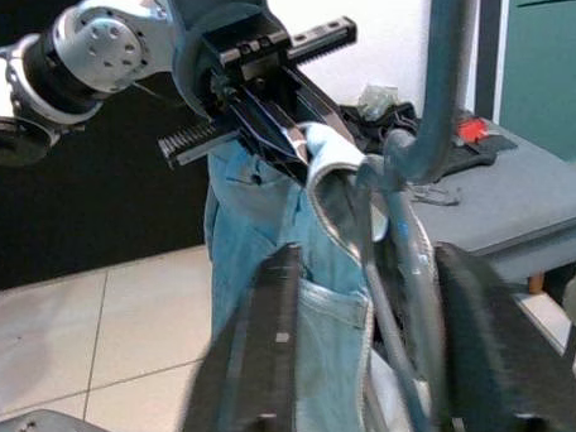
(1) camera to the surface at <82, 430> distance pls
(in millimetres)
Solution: 471 millimetres
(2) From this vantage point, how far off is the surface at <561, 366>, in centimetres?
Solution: 6.8 centimetres
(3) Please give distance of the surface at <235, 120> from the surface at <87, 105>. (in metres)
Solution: 0.176 metres
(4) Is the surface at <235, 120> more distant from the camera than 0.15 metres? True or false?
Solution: true
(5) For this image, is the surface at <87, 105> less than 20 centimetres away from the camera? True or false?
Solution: false
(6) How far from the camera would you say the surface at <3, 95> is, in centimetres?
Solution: 34.9 centimetres
